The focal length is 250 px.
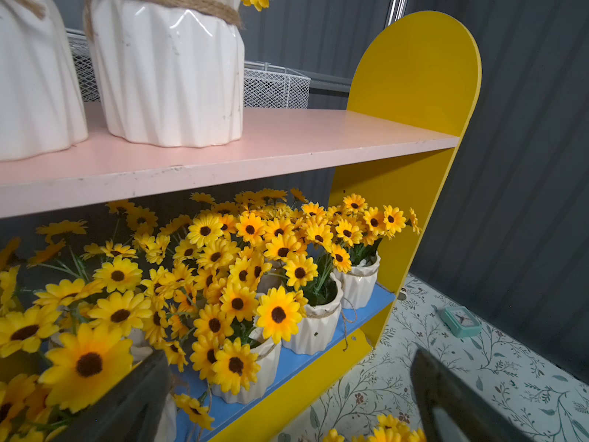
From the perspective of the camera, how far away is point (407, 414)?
0.425m

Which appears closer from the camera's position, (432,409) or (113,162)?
(432,409)

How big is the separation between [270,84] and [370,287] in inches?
14.08

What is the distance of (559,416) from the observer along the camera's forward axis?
1.495ft

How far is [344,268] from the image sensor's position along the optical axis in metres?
0.296

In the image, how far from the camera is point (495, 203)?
0.618 metres

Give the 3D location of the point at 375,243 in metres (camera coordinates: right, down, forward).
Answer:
(0.128, 0.033, 0.396)

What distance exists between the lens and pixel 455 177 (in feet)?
2.208

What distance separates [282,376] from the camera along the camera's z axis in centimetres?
30.5

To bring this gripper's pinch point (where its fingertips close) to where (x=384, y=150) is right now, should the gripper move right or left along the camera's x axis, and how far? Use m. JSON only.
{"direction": "right", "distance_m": 0.085}

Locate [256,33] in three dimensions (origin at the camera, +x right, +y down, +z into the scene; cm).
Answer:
(-7.5, -34.5, 48.4)

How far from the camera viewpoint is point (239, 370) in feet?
0.640

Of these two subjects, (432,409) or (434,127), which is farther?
(434,127)

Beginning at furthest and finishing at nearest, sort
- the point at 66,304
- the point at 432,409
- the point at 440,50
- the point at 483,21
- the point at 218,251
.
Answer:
the point at 483,21 → the point at 440,50 → the point at 218,251 → the point at 66,304 → the point at 432,409

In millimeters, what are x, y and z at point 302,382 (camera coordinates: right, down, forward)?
(11, 222, 364)

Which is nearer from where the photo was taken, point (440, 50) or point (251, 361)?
point (251, 361)

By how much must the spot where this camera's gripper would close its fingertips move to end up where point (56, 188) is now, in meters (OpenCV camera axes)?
(-0.093, -0.062, 0.001)

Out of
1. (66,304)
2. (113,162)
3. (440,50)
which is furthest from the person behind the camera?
(440,50)

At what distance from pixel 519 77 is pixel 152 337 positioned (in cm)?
79.0

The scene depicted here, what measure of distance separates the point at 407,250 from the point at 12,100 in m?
0.452

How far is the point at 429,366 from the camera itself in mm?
83

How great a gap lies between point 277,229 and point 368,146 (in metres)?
0.135

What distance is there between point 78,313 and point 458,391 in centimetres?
20.6

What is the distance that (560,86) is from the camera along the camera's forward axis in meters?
0.502

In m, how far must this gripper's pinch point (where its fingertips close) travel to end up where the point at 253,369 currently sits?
0.117

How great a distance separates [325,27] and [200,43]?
574 millimetres

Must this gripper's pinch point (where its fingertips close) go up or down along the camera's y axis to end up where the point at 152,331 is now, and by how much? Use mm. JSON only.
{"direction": "down", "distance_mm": 38}
